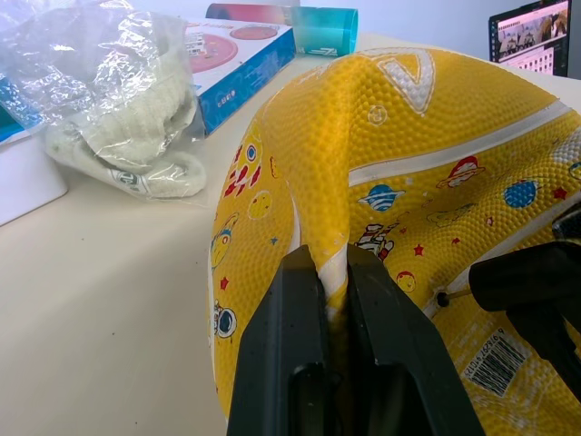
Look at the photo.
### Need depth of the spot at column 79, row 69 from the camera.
The camera sees the spot at column 79, row 69 at a depth of 0.243 m.

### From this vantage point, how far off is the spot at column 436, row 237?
The depth of the spot at column 436, row 237 is 0.156 m.

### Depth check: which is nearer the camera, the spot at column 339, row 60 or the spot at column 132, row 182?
Of the spot at column 339, row 60 and the spot at column 132, row 182, the one in front from the camera's view is the spot at column 339, row 60.

